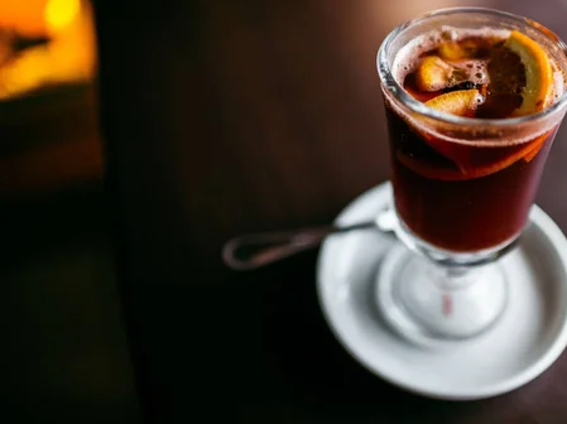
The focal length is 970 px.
Of the metal spoon and the orange slice at (472, 170), the one with the larger depth is the metal spoon.
The distance between the lens and the white saucer is 462 mm.
In this image, the depth of the transparent glass is roughly 453 mm.
From where the picture was taken, the point at (232, 283) is about 498 mm away.
Measured from the camera, the point at (299, 313) is 482 mm away.
In camera coordinates, the point at (527, 97) has a depth of 435 mm.
In camera coordinates, the point at (263, 319) has a depth of 479 mm.
